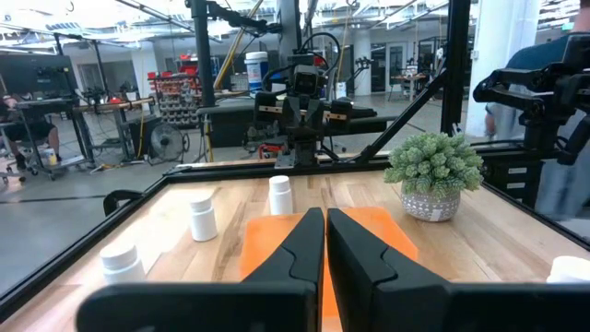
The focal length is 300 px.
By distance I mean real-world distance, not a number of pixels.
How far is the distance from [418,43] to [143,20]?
11.363 ft

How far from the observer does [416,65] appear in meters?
3.775

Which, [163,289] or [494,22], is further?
[494,22]

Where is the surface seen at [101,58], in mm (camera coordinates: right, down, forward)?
(-2492, -1404, 3762)

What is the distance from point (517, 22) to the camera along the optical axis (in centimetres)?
276.9

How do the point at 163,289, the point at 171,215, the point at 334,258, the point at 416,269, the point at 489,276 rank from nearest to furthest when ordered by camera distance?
the point at 163,289 < the point at 416,269 < the point at 334,258 < the point at 489,276 < the point at 171,215

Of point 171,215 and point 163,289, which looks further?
point 171,215

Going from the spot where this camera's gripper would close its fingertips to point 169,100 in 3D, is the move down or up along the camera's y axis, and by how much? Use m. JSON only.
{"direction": "up", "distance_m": 0.786}

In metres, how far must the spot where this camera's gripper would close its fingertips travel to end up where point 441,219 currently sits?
0.393

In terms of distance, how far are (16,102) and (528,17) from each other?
5.043 metres

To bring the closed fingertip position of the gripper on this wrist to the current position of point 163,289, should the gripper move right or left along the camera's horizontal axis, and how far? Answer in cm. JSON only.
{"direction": "left", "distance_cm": 2.6}

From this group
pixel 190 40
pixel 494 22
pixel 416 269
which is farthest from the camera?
pixel 190 40

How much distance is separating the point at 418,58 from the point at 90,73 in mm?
4176

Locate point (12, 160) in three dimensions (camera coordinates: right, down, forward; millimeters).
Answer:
(-3167, -88, 3281)

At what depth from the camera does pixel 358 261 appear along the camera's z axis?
6.8 centimetres

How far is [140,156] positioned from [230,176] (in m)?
3.203

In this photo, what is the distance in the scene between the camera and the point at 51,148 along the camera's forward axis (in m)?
3.300

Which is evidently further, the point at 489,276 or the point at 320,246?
the point at 489,276

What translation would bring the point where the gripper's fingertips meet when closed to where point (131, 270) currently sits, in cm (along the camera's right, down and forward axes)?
(-20.0, 9.7, 22.9)

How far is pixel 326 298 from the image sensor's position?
29.8 cm

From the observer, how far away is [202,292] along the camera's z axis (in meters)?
0.035

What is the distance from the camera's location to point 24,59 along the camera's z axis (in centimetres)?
303.5

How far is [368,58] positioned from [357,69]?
0.954ft

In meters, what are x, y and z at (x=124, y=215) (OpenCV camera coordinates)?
(-0.314, 0.085, 0.540)

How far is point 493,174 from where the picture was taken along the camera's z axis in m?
0.683

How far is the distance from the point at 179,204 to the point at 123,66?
161.09 inches

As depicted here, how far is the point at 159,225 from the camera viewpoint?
508mm
